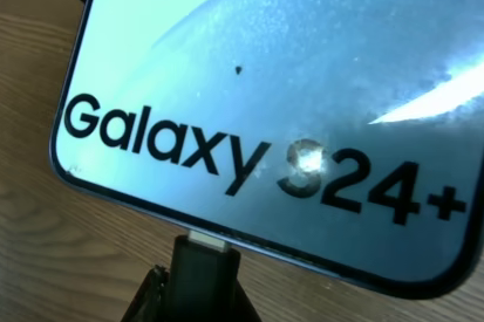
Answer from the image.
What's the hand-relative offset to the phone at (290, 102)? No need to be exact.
The move is 14 mm right, 53 mm up and 14 mm back.
